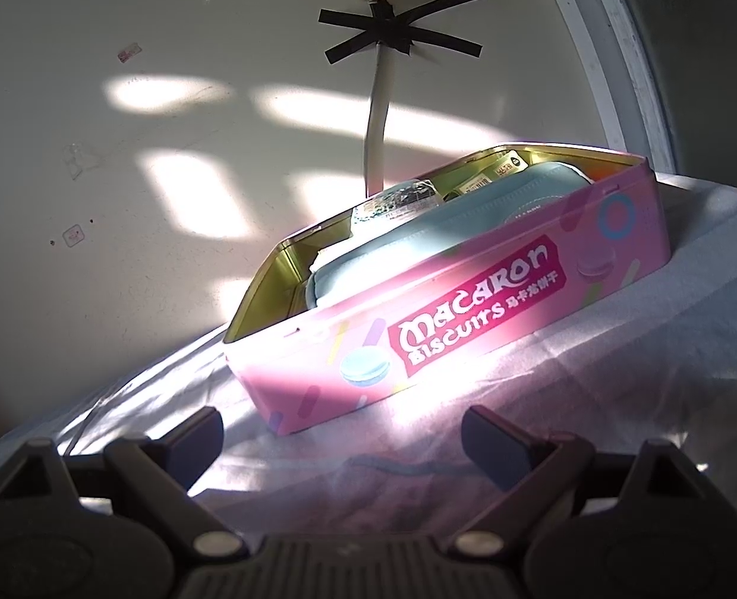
[INFO] camera range to the cloth near (694, 347) (millimetres): 182
[INFO] camera distance the point at (397, 68) minus the tin near (455, 339) (millimetres): 248
[INFO] sensor-to-point at (399, 478) distance (millimetres): 204
[INFO] sensor-to-point at (426, 403) distance (millimetres): 249
[INFO] depth order the point at (400, 413) vs the point at (453, 56) - farther: point at (453, 56)
[INFO] distance from camera to the point at (667, 161) (millimetres): 508
[INFO] range to the point at (141, 131) (millimetres): 489
